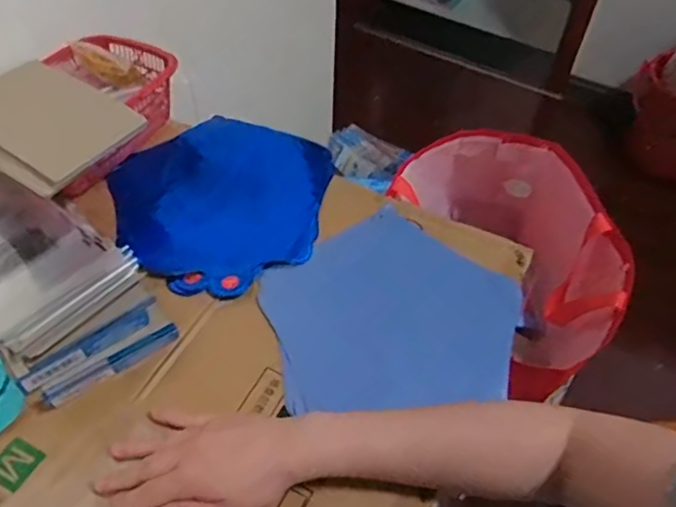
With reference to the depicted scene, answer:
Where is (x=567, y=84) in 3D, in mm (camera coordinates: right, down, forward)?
(900, -661, 2371)

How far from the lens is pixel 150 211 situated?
637mm

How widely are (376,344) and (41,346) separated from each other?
331 mm

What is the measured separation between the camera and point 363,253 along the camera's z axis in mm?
640

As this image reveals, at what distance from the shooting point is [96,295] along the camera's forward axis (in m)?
0.559

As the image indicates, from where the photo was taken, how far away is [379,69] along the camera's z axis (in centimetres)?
203.0

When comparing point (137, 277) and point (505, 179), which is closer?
point (137, 277)

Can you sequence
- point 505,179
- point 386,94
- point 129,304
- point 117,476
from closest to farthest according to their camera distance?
1. point 117,476
2. point 129,304
3. point 505,179
4. point 386,94

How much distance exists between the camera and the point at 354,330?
666 mm

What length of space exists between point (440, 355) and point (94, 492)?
36.0 centimetres

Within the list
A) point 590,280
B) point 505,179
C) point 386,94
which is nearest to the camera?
point 590,280

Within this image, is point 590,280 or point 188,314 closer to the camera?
point 188,314

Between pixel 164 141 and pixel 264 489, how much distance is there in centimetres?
45.0

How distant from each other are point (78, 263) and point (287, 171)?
25.1cm

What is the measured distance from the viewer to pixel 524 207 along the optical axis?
928 millimetres

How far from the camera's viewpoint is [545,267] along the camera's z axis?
0.991m

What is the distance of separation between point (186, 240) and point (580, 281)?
52.3 centimetres

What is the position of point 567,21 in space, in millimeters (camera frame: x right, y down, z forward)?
(847, -855, 2231)

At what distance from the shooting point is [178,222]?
24.90 inches

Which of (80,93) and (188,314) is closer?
(188,314)

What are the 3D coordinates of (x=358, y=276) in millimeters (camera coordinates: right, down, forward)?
(22, 25, 649)

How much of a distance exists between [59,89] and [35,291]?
223 mm

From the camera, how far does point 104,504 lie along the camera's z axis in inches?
17.29
